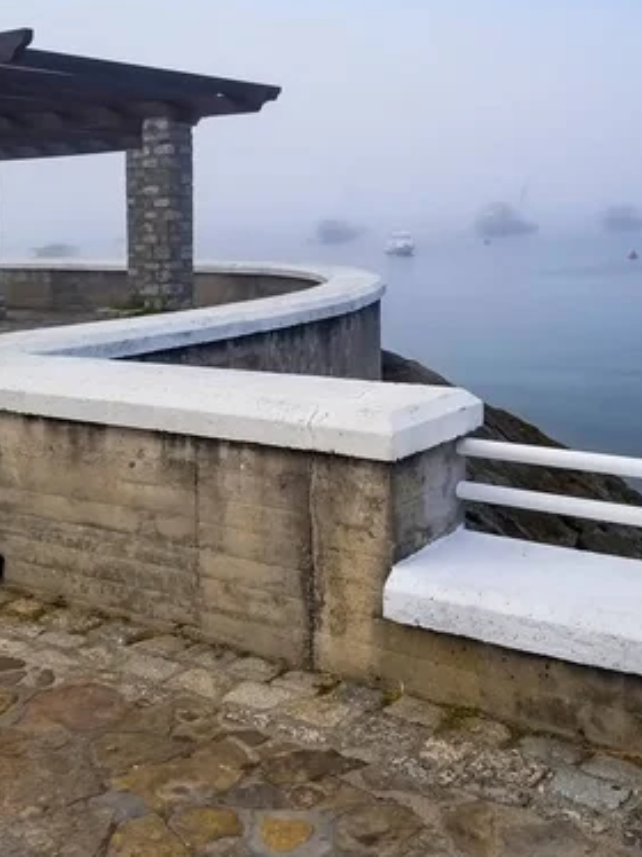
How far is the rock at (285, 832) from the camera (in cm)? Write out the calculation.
Edge pixels: (257, 831), (314, 831)
Physical size ≈ 14.1 cm
Size in the image = 314 - 257 = 57 px
Focal length ≈ 1110 px
Depth = focal length · physical size / size in the image = 1110 · 14.1 / 57 = 274.6 cm
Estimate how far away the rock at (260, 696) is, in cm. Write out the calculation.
Edge pixels: (228, 691), (283, 702)
Physical size ≈ 17.7 cm
Size in the image = √((283 - 228)² + (702 - 691)²) = 56 px
Depth = focal length · physical size / size in the image = 1110 · 17.7 / 56 = 350.8 cm
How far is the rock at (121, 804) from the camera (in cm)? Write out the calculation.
Edge pixels: (100, 810), (143, 799)
Physical size ≈ 11.6 cm
Size in the image = √((143 - 100)² + (810 - 799)²) = 44 px
Depth = focal length · physical size / size in the image = 1110 · 11.6 / 44 = 292.6 cm
